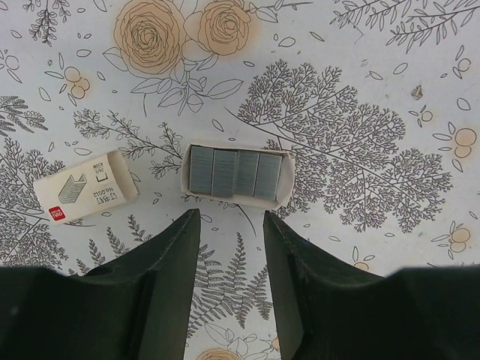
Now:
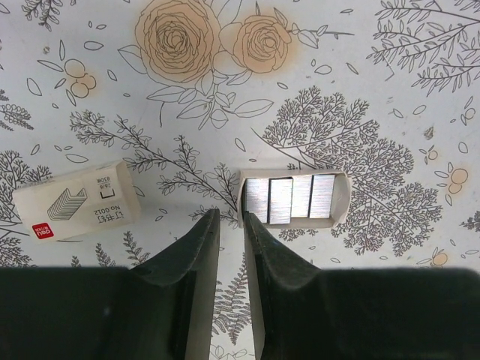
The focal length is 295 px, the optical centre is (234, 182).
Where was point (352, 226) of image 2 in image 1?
[346, 201]
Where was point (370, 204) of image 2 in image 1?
[362, 176]
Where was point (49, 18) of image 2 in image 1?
[49, 36]
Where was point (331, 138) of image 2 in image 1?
[307, 109]
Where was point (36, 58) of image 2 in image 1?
[43, 70]
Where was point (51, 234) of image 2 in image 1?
[63, 216]
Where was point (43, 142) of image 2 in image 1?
[56, 140]
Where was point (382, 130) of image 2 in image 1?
[362, 95]
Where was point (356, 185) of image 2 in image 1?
[343, 156]
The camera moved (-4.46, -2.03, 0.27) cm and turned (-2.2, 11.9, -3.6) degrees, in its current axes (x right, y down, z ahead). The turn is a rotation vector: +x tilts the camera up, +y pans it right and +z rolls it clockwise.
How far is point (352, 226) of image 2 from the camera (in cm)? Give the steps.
In image 1: (346, 201)
Lens distortion: small
Corrected for the turn = (346, 201) rotated by (2.2, -11.9, 3.6) degrees = (279, 194)
Parallax in x = 279 − 352 = -73 px
Pixels from centre = 279 − 234 = 45 px
Depth = (focal length × move right − pixels from centre × move ahead) ÷ parallax = (295 × (-4.46) − 45 × 0.27) ÷ (-73) = (-1315.7 − 12.15) ÷ (-73) = -1327.85 ÷ (-73) = 18.2 cm
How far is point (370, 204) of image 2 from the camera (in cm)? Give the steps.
In image 1: (362, 176)
Lens distortion: small
Corrected for the turn = (362, 176) rotated by (2.2, -11.9, 3.6) degrees = (295, 171)
Parallax in x = 295 − 370 = -75 px
Pixels from centre = 295 − 234 = 61 px
Depth = (focal length × move right − pixels from centre × move ahead) ÷ parallax = (295 × (-4.46) − 61 × 0.27) ÷ (-75) = (-1315.7 − 16.47) ÷ (-75) = -1332.17 ÷ (-75) = 17.8 cm
